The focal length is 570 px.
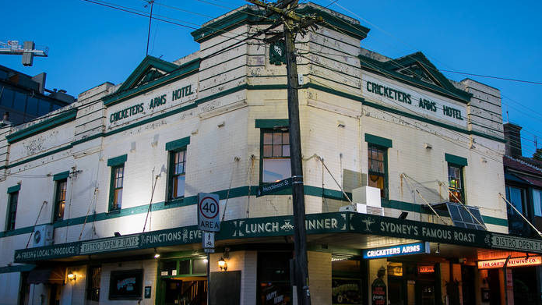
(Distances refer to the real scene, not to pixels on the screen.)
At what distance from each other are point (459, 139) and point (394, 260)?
5959 millimetres

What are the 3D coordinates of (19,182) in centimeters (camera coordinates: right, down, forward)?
(-1165, 139, 2667)

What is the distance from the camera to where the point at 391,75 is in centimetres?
2000

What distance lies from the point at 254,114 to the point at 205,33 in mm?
3853

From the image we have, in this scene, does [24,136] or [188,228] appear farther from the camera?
[24,136]

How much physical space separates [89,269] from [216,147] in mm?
8048

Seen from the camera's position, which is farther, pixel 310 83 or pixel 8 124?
pixel 8 124

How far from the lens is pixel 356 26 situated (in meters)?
19.1

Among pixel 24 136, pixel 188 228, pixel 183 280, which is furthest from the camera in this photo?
pixel 24 136

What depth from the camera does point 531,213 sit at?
2566 centimetres

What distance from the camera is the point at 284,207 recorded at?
16.4 m

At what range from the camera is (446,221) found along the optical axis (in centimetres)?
1949

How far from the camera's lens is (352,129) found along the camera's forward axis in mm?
18100

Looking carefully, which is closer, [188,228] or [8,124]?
[188,228]

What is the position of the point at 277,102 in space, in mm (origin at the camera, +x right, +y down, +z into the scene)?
(208, -1519, 17380)

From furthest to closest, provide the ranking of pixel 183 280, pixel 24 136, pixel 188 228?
pixel 24 136
pixel 183 280
pixel 188 228

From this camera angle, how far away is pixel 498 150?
2268cm

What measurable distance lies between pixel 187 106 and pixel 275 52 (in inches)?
146

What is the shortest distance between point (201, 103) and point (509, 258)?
11.5m

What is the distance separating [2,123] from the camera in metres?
29.7

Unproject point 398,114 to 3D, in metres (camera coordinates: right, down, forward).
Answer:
(4.46, -1.34, 19.75)

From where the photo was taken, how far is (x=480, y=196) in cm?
2132

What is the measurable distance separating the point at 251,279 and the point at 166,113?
722cm
